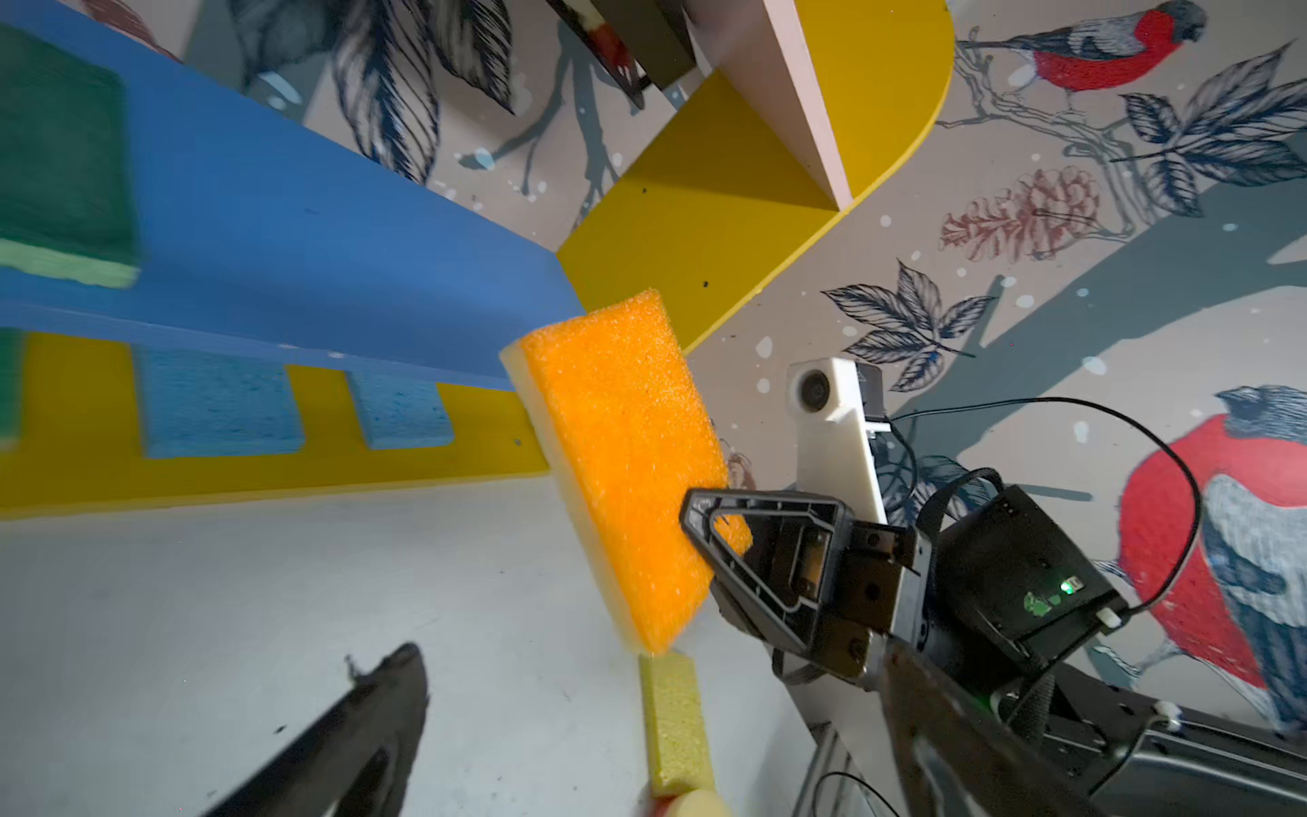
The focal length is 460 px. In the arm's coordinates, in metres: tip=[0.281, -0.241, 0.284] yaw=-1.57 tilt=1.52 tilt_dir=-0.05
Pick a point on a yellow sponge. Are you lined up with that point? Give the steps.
Yellow sponge: at (674, 713)
Going straight down, the gripper lands: below the picture
Gap right in the picture ≈ 0.290 m
Gap up in the picture ≈ 0.185 m
Picture right, in the arm's axes = (cos(yaw), sin(yaw)) = (cos(-1.57), sin(-1.57)) = (0.001, -1.000)
Picture up, in the arm's axes = (-sin(yaw), cos(yaw)) = (1.000, 0.001)
Move = gap right × picture right + gap up × picture up = 0.290 × (0.001, -1.000) + 0.185 × (1.000, 0.001) = (0.185, -0.290) m
Target = tip + move = (0.281, -0.241) + (0.185, -0.290) = (0.466, -0.531) m
Length of the move = √(0.185² + (-0.290)²) = 0.344 m
Lined up (within 0.02 m)? 0.344 ≥ 0.02, so no
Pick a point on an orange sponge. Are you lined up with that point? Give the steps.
Orange sponge: at (596, 370)
Going straight down, the gripper lands: below the picture
Gap right in the picture ≈ -0.024 m
Gap up in the picture ≈ 0.094 m
Picture right, in the arm's axes = (cos(yaw), sin(yaw)) = (cos(-1.57), sin(-1.57)) = (0.001, -1.000)
Picture up, in the arm's axes = (-sin(yaw), cos(yaw)) = (1.000, 0.001)
Move = gap right × picture right + gap up × picture up = -0.024 × (0.001, -1.000) + 0.094 × (1.000, 0.001) = (0.094, 0.024) m
Target = tip + move = (0.281, -0.241) + (0.094, 0.024) = (0.375, -0.217) m
Length of the move = √(0.094² + 0.024²) = 0.097 m
Lined up (within 0.02 m)? 0.097 ≥ 0.02, so no
